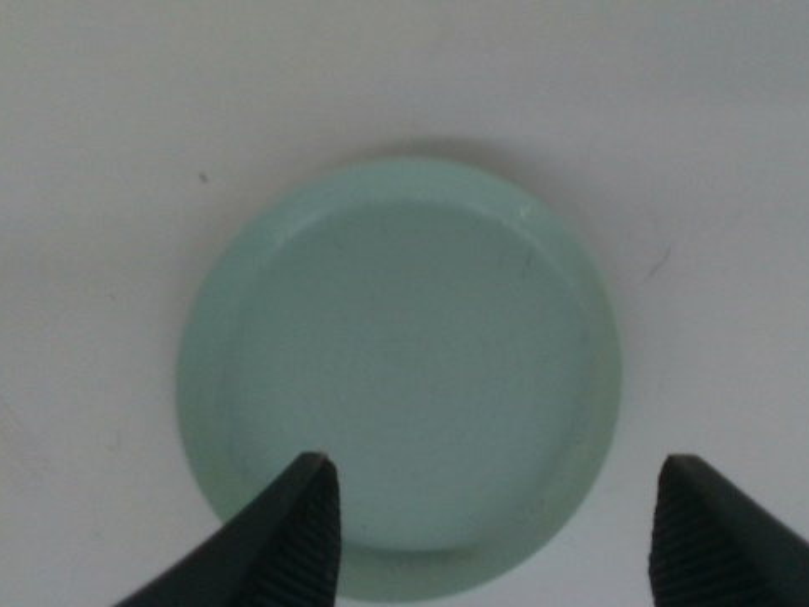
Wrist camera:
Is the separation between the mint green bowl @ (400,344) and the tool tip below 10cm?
no
